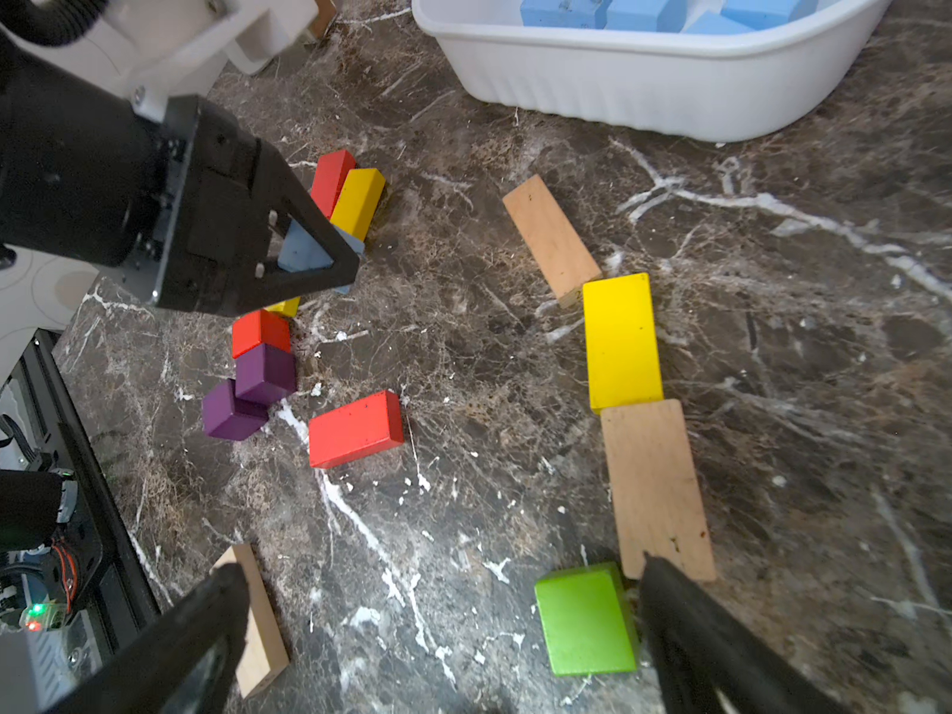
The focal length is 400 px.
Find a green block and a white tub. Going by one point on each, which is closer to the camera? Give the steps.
Green block: pixel (585, 617), depth ≈ 14.8 cm
White tub: pixel (645, 86), depth ≈ 19.0 cm
Comparison: 14.8 < 19.0
Closer to the camera: green block
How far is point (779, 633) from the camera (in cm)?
14.5
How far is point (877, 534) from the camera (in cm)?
14.1
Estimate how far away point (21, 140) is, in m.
0.113
